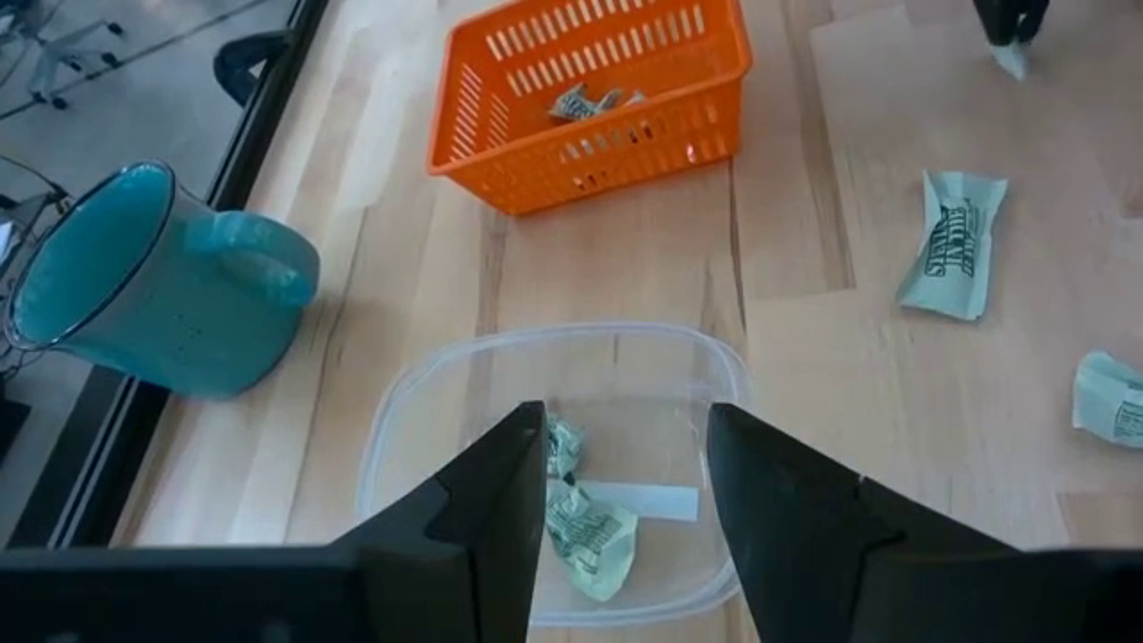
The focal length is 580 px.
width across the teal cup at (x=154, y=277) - 3.7 inches
